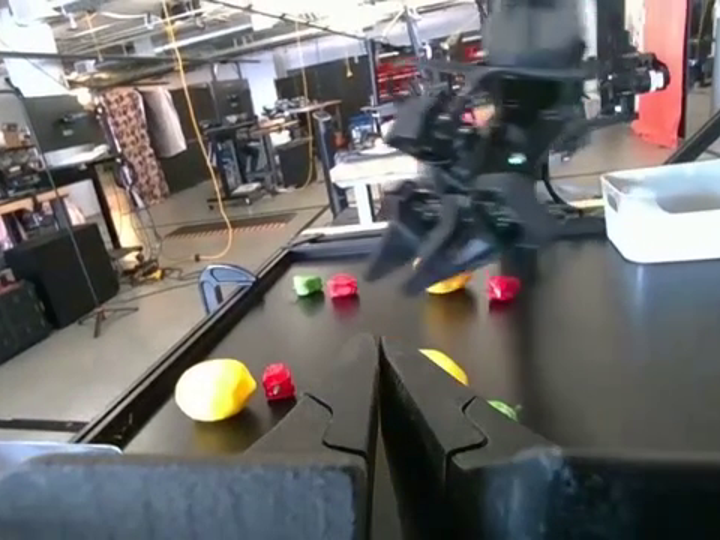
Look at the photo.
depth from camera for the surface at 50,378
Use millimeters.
Approx. 2534 mm

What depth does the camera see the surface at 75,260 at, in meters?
Approx. 3.387 m

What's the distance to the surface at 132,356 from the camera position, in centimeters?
Approx. 261.6 cm

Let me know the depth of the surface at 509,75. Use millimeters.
Approx. 337 mm

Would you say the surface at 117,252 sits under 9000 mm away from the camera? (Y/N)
Y

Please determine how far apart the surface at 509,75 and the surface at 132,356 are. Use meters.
Approx. 2.722 m

